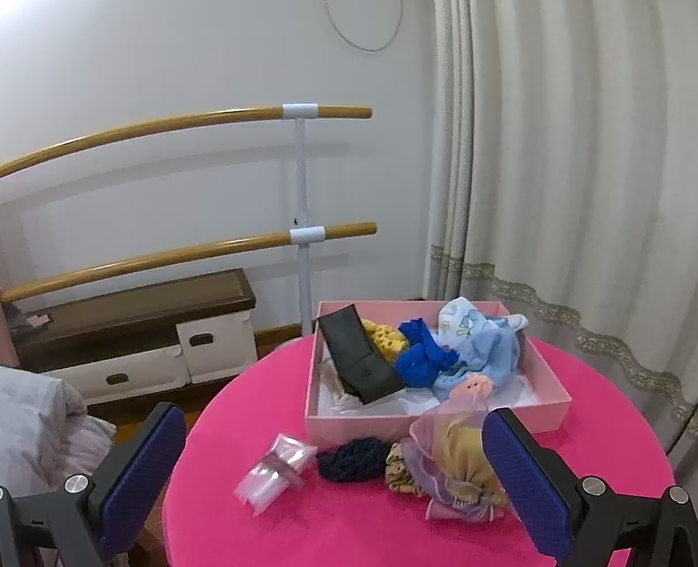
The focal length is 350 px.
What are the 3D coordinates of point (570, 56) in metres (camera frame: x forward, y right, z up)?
(0.813, 0.730, 0.755)

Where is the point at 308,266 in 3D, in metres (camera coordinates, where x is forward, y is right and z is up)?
(1.388, -0.159, 0.067)

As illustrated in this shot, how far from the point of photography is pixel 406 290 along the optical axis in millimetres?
2052

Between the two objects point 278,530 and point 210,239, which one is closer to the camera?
point 278,530

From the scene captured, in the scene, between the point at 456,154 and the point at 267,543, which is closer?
the point at 267,543

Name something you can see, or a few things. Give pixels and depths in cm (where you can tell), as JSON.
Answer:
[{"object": "pink box", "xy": [548, 399]}, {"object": "black leather pouch", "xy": [360, 359], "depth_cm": 38.9}, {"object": "ballet barre", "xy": [194, 123], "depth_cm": 102.0}, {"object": "round pink table", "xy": [360, 553], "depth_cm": 22.4}, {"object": "clear plastic bag", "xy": [277, 470]}, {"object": "low bench", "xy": [132, 331], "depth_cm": 113.1}]

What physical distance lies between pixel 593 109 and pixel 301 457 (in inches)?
49.69

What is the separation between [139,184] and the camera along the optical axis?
125.9cm

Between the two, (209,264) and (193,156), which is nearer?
(193,156)

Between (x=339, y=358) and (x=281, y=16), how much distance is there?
1.506m

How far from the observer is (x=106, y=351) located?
113.5 cm

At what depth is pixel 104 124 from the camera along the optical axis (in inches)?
42.52

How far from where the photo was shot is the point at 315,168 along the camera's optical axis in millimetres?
1561

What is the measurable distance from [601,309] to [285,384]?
1.045 meters

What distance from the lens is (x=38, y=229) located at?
109.8 cm

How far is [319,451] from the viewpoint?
12.76 inches

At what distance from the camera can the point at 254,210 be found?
1.513 m

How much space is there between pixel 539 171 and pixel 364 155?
0.814m
